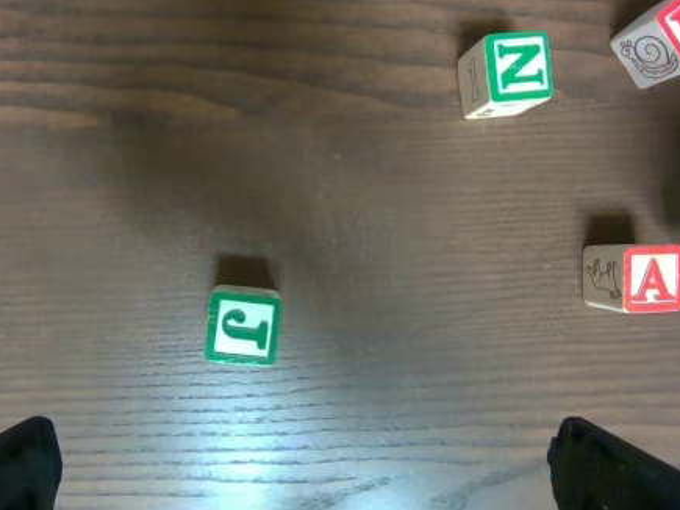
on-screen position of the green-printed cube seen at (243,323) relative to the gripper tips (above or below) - above
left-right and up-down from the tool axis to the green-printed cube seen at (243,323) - 24 millimetres to the left, 41 millimetres down
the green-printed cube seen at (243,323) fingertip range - 119 millimetres
